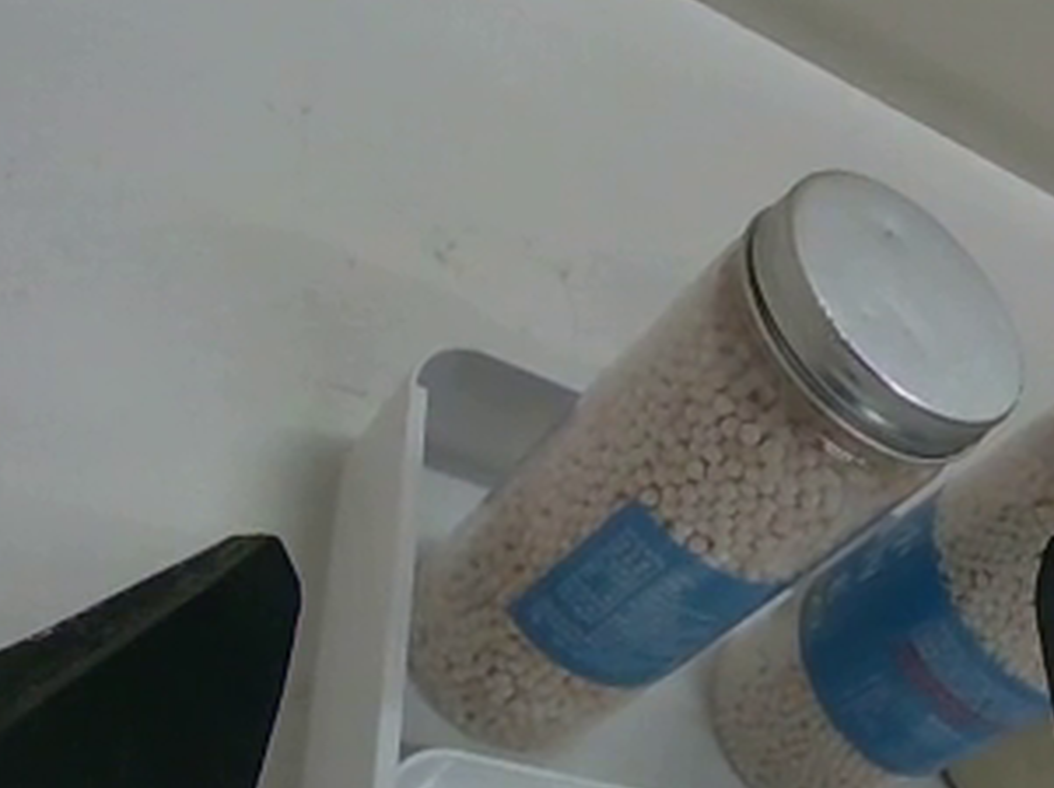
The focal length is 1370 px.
gripper aperture needed for the round silver-lidded jar seen at 842,351?
A: 5.4 centimetres B: 9.7 centimetres C: 17.3 centimetres D: 3.0 centimetres
A
Which one is less deep in the scene, the blue label seen at 905,674 or the round silver-lidded jar seen at 842,351?
A: the round silver-lidded jar B: the blue label
A
